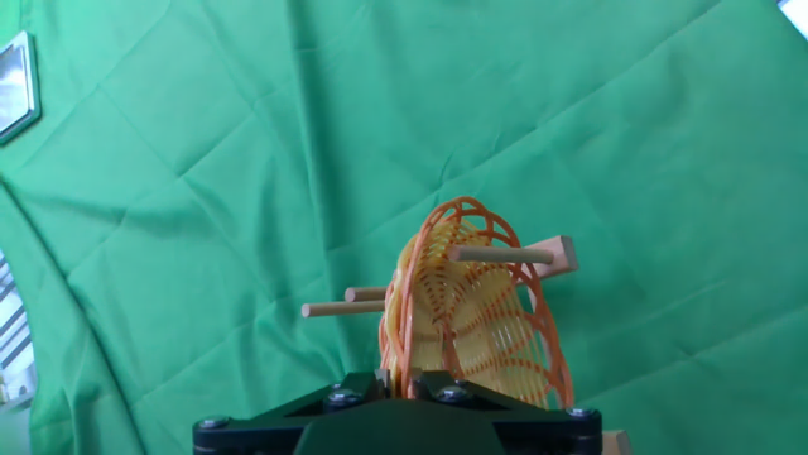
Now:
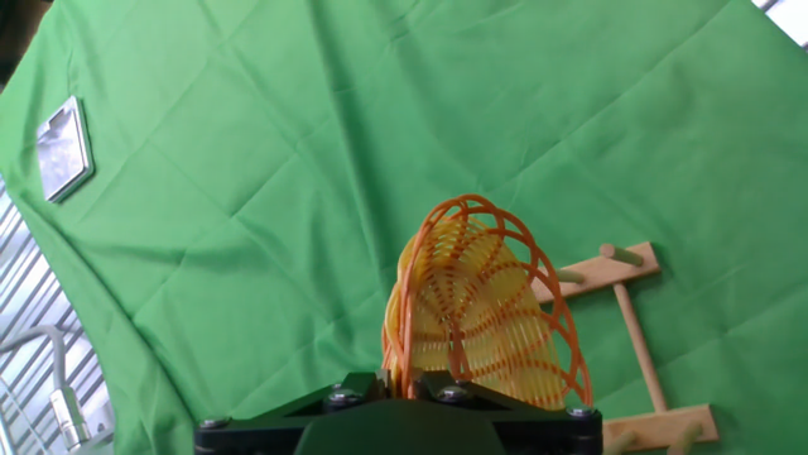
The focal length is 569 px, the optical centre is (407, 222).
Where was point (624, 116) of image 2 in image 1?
[608, 107]
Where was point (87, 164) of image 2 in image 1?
[33, 107]
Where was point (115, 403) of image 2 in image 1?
[39, 367]
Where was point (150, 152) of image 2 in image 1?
[100, 99]
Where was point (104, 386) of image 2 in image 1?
[30, 346]
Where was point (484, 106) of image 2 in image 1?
[458, 82]
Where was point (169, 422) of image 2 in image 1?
[93, 392]
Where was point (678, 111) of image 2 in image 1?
[667, 106]
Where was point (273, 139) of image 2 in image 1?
[230, 97]
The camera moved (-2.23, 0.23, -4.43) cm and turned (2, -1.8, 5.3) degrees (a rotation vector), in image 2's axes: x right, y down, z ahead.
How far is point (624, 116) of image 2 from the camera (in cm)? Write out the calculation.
In image 1: (608, 107)
Lens distortion: small
Without the rotation = (608, 107) rotated by (-2, 1.8, -5.3) degrees = (616, 107)
Disparity in y = 107 − 116 = -9 px, too small to triangulate
Depth ≈ 43.8 cm
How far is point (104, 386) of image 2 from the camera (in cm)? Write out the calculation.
In image 1: (30, 346)
Lens distortion: small
Without the rotation = (30, 346) rotated by (-2, 1.8, -5.3) degrees = (66, 398)
Disparity in x = 66 − 104 = -38 px
Pixels from centre = 66 − 407 = -341 px
Depth = (focal length × move right − pixels from centre × move ahead) / disparity = (569 × (-2.23) − (-341) × (-4.43)) / (-38) = (-1268.87 − 1510.63) / (-38) = -2779.5 / (-38) = 73.1 cm
